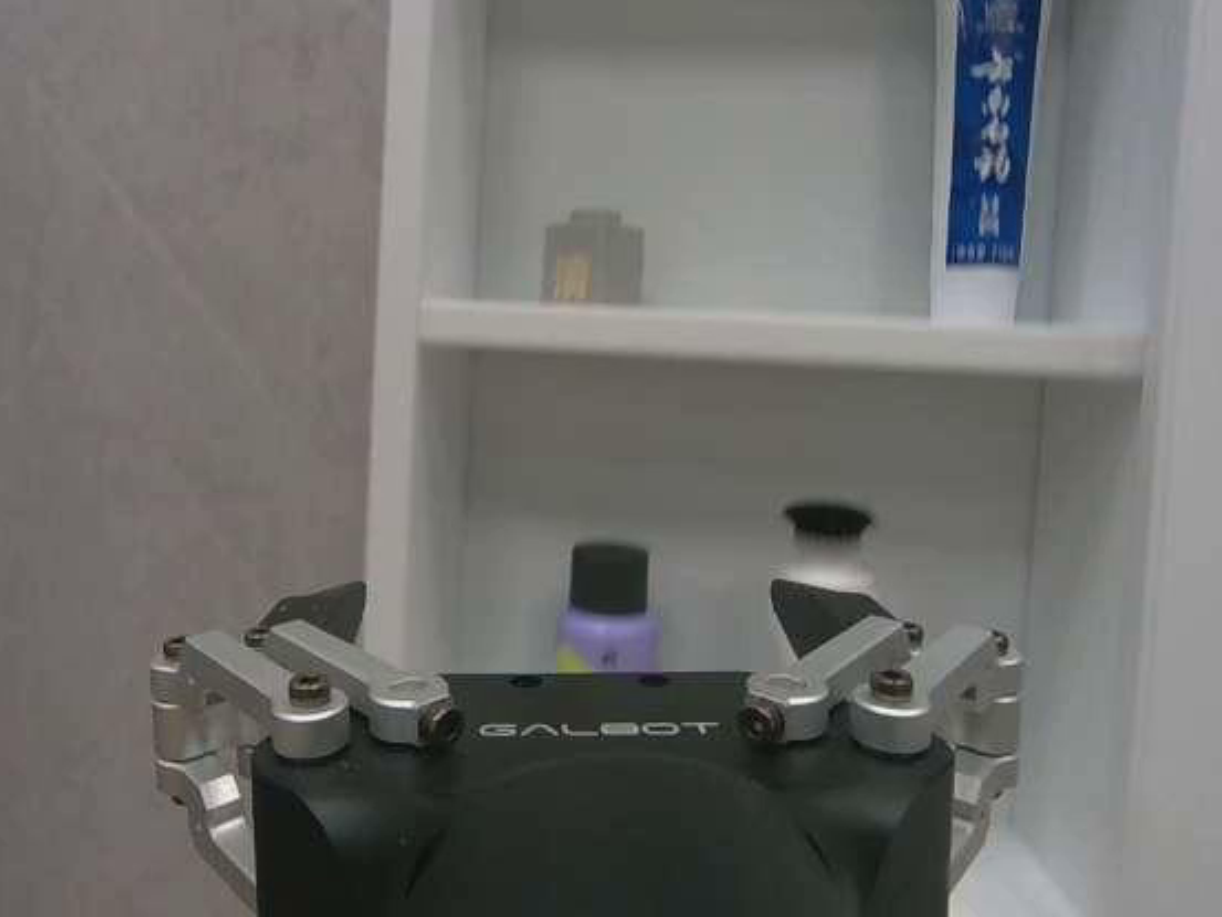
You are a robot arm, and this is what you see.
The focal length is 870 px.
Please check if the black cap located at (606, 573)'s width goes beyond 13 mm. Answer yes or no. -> yes
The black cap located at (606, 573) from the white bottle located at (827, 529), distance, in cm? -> roughly 9.1 cm
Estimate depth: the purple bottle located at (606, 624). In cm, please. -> roughly 36.4 cm
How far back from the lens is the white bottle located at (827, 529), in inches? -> roughly 13.5 in
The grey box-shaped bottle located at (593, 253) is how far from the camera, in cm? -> roughly 36.8 cm
